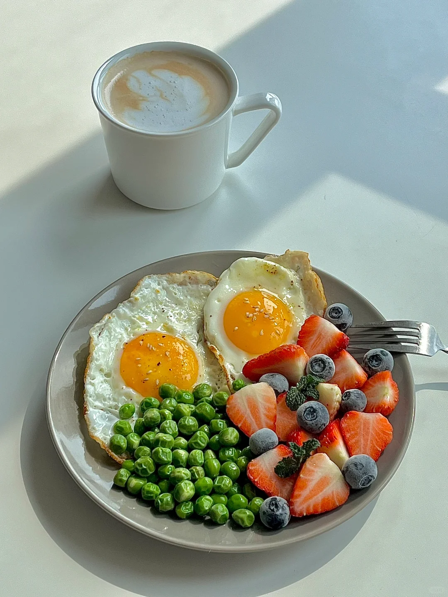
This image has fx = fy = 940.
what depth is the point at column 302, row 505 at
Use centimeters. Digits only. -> 48
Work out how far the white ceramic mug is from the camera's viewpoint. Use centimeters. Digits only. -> 58
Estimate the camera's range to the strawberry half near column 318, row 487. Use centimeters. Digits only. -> 48
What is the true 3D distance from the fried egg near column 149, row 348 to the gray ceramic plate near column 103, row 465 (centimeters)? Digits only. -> 8
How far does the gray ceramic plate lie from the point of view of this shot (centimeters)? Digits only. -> 50
